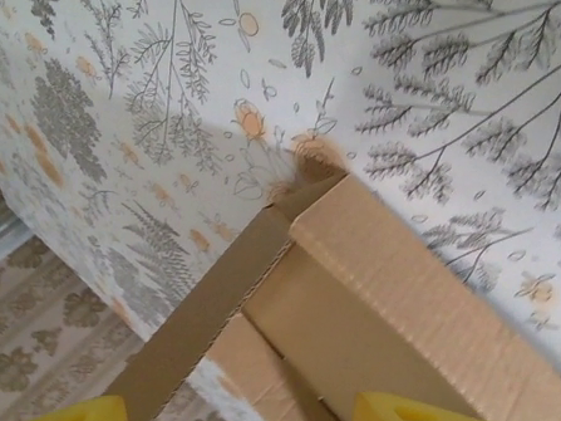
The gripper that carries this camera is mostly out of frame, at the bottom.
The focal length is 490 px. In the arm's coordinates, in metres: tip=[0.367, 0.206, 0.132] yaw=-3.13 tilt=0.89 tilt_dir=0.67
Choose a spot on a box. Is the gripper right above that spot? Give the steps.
Box: pixel (382, 308)
Where the gripper would land: (510, 115)
Error right in the image ≈ -0.001 m
Error up in the image ≈ -0.059 m
Image right, in the arm's axes = (cos(yaw), sin(yaw)) = (cos(-3.13), sin(-3.13)) = (-1.000, -0.012)
Image up, in the arm's axes = (-sin(yaw), cos(yaw)) = (0.012, -1.000)
Move = error right × image right + error up × image up = -0.001 × (-1.000, -0.012) + (-0.059) × (0.012, -1.000) = (0.000, 0.059) m
New position = tip + move = (0.367, 0.206) + (0.000, 0.059) = (0.367, 0.265) m
Distance to move = √(0.000² + 0.059²) = 0.059 m
Lined up (within 0.02 m)? 0.059 ≥ 0.02, so no
